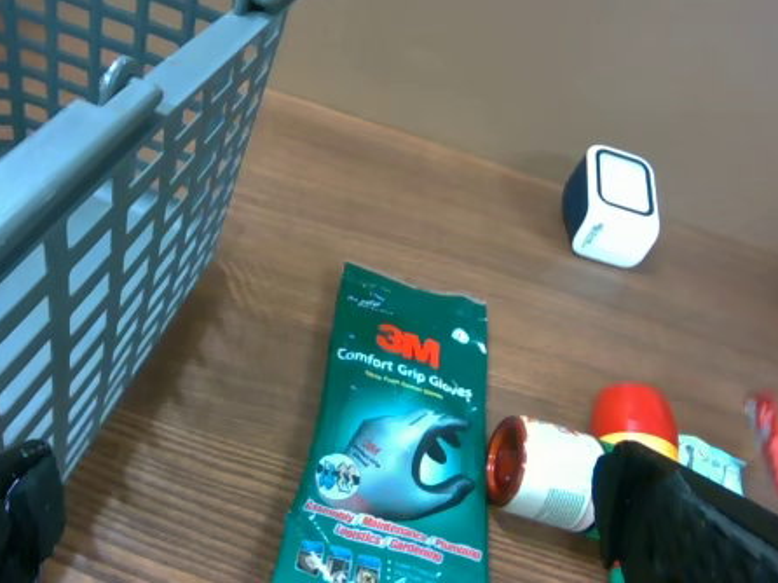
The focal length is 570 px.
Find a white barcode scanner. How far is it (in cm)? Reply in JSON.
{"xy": [611, 210], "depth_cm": 62.3}
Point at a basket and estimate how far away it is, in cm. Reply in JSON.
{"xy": [18, 91], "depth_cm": 46.4}
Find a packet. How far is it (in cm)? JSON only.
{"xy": [388, 514], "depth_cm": 35.8}
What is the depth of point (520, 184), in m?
0.733
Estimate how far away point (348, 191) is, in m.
0.625
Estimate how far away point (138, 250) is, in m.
0.239
